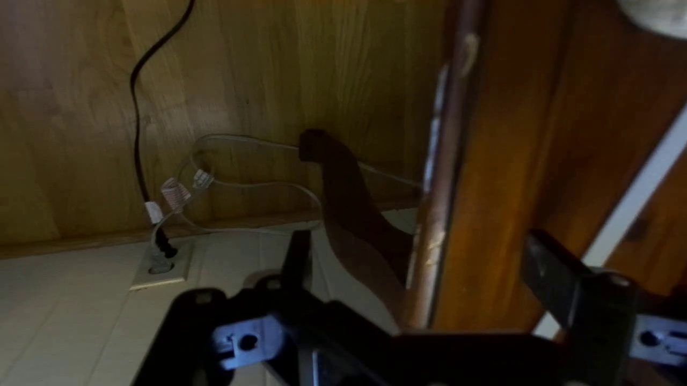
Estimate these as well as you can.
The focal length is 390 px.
distance from the table located at <497, 187> to the wall located at <70, 321>? Measure in mm. Roughly is fine. Format: JSON
Answer:
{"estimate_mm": 501}
How far back from the lens is the table located at <497, 187>? Measure in mm. Roughly is fine. Format: JSON
Answer:
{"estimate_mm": 153}
What's the depth to the bench located at <494, 161>? Measure in mm. Roughly is fine. Format: JSON
Answer:
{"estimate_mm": 148}
Find which of the wall located at <70, 321> and the floor located at <269, 81> lies farther from the camera. Format: JSON
Answer:
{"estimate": "floor"}
What's the camera's distance to pixel <57, 148>? Measure in mm. Roughly is fine. Format: JSON
Answer:
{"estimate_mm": 554}
